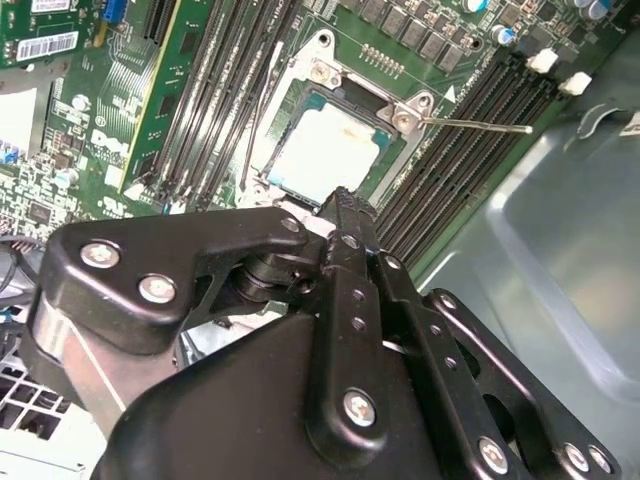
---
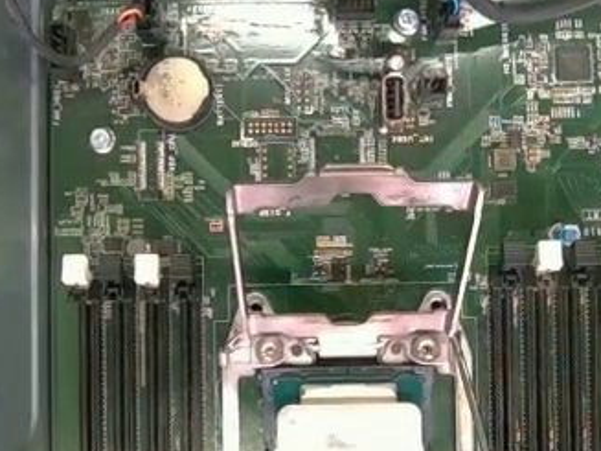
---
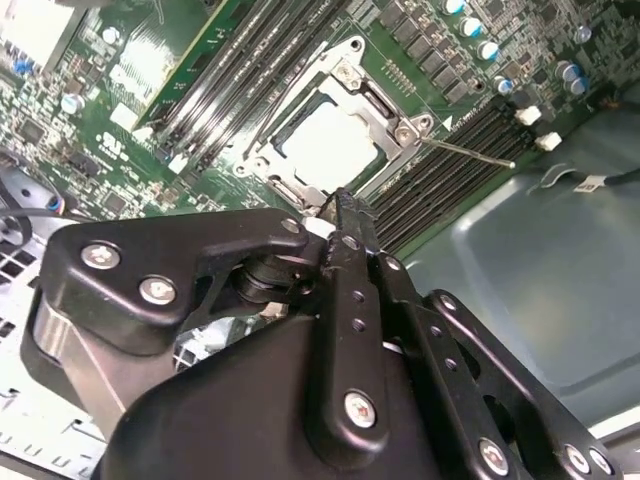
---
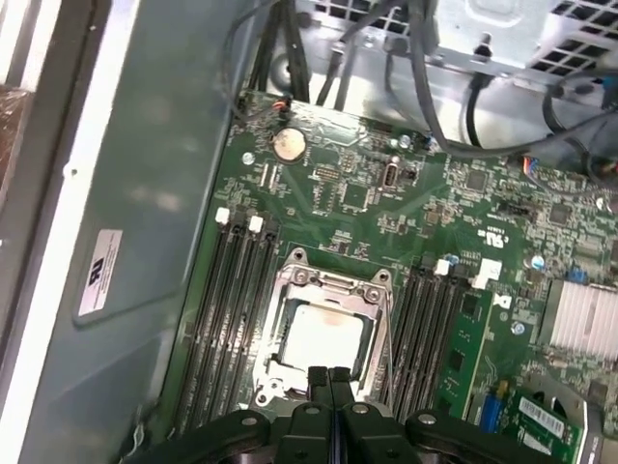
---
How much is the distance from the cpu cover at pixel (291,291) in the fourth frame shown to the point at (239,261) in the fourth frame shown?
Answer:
around 3.7 centimeters
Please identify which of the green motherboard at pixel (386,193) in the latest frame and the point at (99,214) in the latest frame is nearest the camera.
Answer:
the point at (99,214) in the latest frame
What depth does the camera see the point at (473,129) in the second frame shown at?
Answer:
around 22.5 centimeters
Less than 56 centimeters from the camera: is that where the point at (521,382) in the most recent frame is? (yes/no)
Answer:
yes
